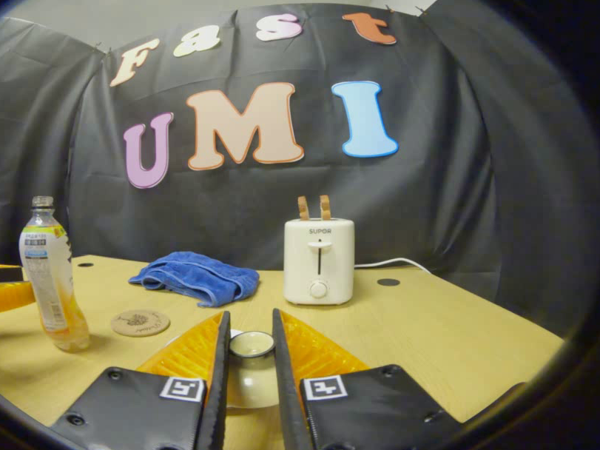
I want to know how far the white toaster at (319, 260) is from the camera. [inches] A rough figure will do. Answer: about 17 in
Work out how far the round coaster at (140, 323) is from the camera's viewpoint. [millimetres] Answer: about 282 mm
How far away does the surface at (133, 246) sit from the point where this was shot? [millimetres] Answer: about 801 mm
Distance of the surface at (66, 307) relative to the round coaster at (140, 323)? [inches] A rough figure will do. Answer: about 6 in
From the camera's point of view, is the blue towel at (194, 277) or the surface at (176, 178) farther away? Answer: the surface at (176, 178)
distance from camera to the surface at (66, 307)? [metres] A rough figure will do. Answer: about 0.16 m
